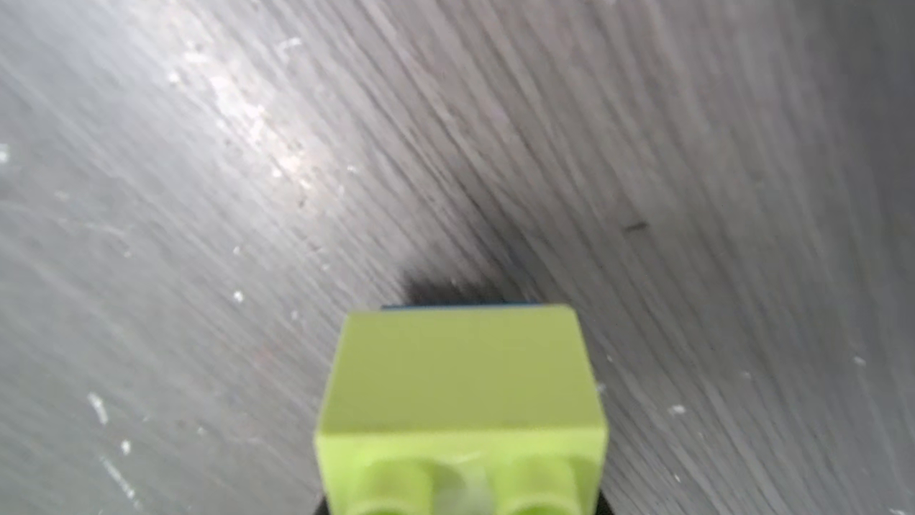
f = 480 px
In the picture from the camera on the wrist, what's the up/down difference between the yellow-green brick and the gripper's direction line, in cm? Answer: up: 4 cm
